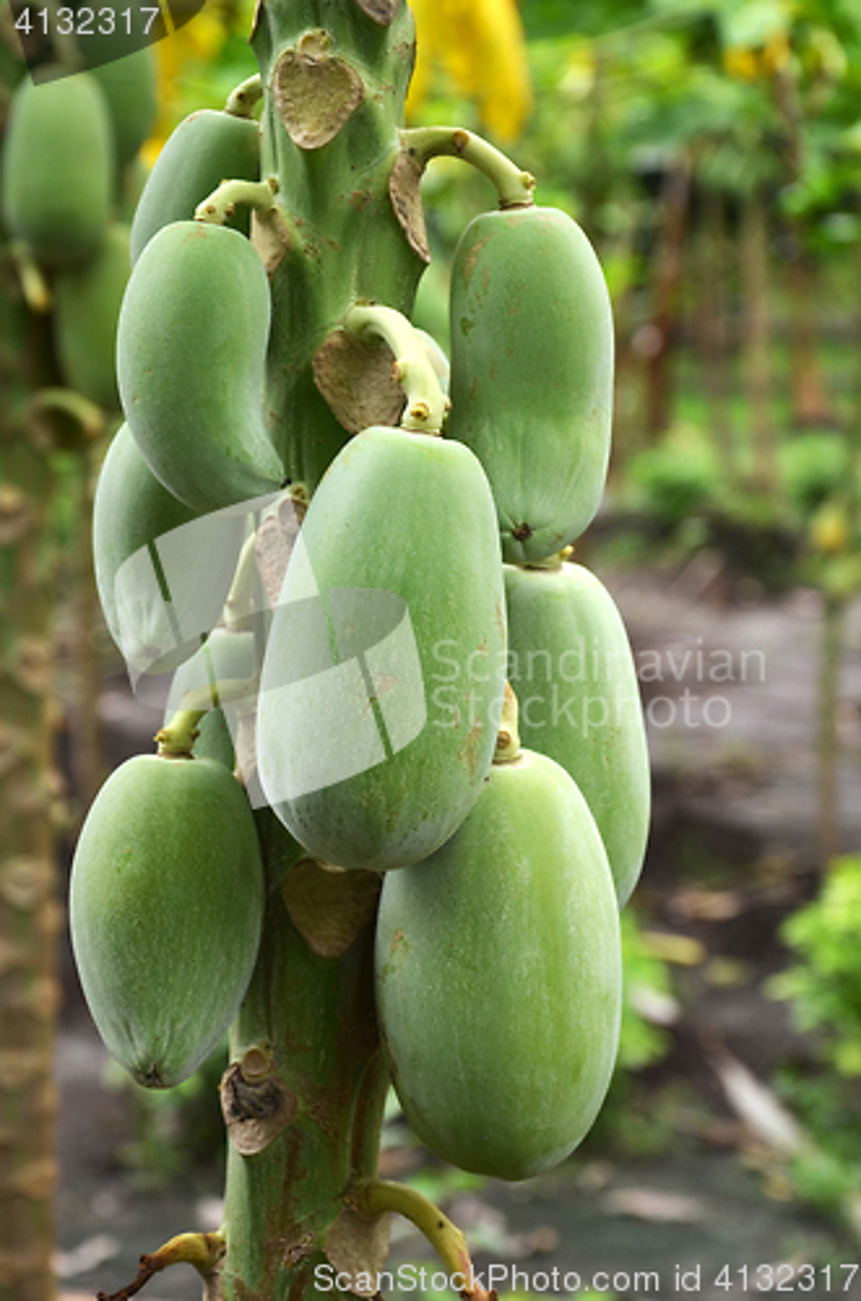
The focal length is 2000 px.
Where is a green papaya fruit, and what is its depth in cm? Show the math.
Position in the image: (383, 657)
Endpoints: (357, 865), (414, 438)
Size in the image = sqrt((414 - 357)**2 + (865 - 438)**2) = 431 px
True size ~ 18.9 cm
Distance = focal length * true size / size in the image = 2000 * 18.9 / 431 = 87.7 cm
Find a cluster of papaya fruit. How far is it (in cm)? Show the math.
Position in the image: (375, 667)
Endpoints: (251, 97), (438, 1151)
Size in the image = sqrt((438 - 251)**2 + (1151 - 97)**2) = 1070 px
True size ~ 50.4 cm
Distance = focal length * true size / size in the image = 2000 * 50.4 / 1070 = 94.2 cm
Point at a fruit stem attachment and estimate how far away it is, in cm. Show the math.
Position in the image: (474, 157)
Endpoints: (401, 131), (531, 191)
Size in the image = sqrt((531 - 401)**2 + (191 - 131)**2) = 143 px
True size ~ 7.0 cm
Distance = focal length * true size / size in the image = 2000 * 7.0 / 143 = 97.9 cm
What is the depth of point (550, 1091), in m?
0.935
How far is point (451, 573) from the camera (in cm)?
88.4
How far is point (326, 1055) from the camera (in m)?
1.013
